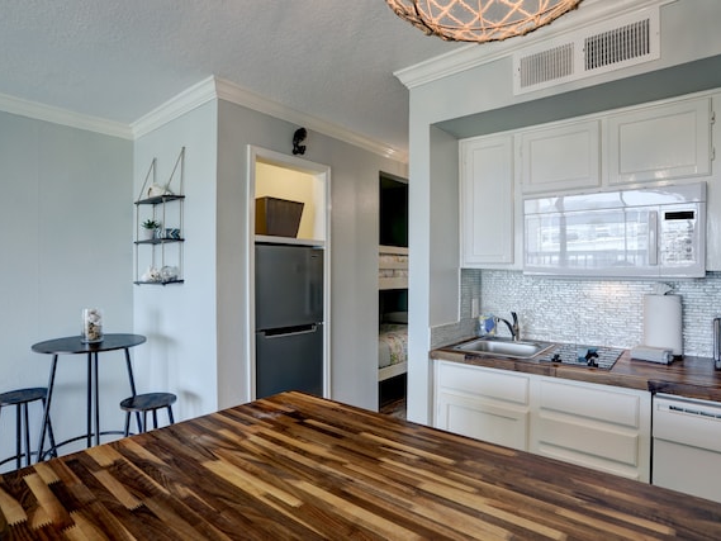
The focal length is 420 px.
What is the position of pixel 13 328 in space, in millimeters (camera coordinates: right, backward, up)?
(-2312, -2773, -388)

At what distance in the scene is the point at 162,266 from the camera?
3.03 meters

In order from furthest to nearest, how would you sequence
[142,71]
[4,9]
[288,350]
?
1. [288,350]
2. [142,71]
3. [4,9]

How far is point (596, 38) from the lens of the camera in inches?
75.5

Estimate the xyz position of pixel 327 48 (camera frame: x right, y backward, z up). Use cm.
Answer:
(-17, -216, 114)

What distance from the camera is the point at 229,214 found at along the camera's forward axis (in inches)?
105

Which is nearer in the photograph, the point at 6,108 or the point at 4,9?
the point at 4,9

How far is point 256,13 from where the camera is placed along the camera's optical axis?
6.13ft

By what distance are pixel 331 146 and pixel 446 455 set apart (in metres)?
2.72

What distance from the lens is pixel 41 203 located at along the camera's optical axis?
2.89 metres

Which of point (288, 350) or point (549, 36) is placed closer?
point (549, 36)

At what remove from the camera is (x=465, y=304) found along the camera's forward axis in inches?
110

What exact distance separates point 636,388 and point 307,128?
8.49 feet

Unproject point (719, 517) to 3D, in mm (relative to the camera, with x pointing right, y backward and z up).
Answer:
(698, -839, -481)

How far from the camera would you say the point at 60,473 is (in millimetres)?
1013

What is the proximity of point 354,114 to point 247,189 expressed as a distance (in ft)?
3.20

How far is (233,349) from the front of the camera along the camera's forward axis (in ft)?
8.78

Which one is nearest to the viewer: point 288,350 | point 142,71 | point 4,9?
point 4,9

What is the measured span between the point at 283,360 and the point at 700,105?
2734 millimetres

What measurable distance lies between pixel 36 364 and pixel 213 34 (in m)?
2.50

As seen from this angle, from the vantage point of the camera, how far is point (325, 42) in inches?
82.9

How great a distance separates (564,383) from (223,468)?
5.46 feet

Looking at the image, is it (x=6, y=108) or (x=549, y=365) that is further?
(x=6, y=108)
